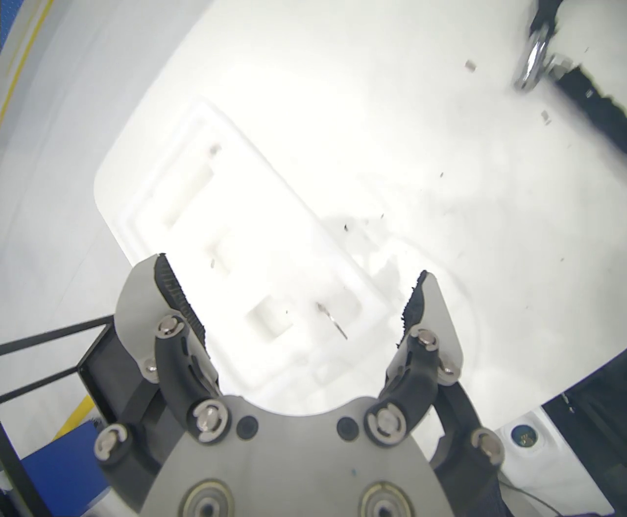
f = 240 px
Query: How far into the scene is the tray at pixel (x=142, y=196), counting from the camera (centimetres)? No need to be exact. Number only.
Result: 28
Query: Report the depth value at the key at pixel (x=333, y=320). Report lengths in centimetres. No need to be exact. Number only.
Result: 26
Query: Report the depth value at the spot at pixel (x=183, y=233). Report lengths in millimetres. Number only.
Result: 270
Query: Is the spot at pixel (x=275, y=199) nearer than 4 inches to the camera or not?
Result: no
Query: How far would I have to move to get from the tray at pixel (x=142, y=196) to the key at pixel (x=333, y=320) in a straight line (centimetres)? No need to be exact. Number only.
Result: 27
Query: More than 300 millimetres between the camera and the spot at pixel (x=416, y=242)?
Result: no
